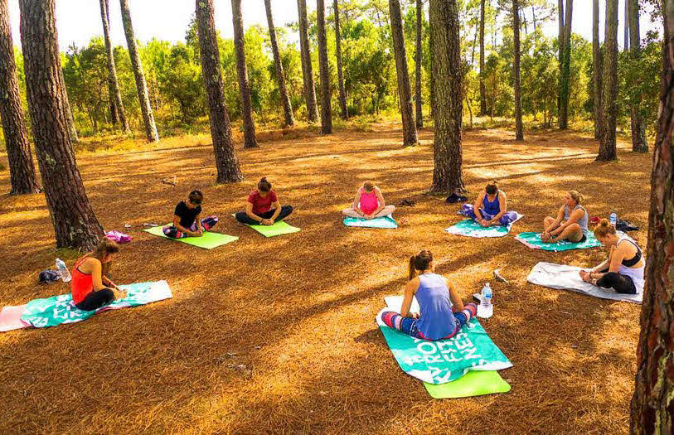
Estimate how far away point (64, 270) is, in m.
6.715
